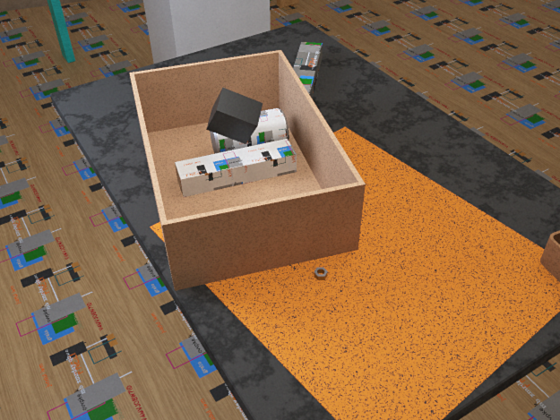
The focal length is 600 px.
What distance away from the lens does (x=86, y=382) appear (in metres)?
1.640

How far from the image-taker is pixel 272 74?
105.4 centimetres

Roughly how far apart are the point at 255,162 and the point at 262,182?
3.8cm

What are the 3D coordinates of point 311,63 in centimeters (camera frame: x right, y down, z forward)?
(6.1, -28.8, 117.5)

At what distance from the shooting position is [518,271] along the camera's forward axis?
81.1cm

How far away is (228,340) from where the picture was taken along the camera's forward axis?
734 mm

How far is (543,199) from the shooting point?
3.027 feet

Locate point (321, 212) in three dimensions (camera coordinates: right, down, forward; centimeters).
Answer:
(5.3, 0.3, 77.5)

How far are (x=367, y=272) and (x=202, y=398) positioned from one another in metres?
0.952

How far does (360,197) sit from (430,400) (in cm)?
26.1

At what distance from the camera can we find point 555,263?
79.5 cm

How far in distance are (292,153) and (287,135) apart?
0.047 m

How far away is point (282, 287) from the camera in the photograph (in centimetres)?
79.4

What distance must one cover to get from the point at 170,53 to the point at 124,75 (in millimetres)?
951

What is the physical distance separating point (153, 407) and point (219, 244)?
0.988 metres

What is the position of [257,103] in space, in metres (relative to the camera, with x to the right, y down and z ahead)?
(-0.034, -0.163, 0.917)

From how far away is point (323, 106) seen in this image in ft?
3.690

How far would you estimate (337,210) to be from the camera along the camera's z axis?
30.71 inches
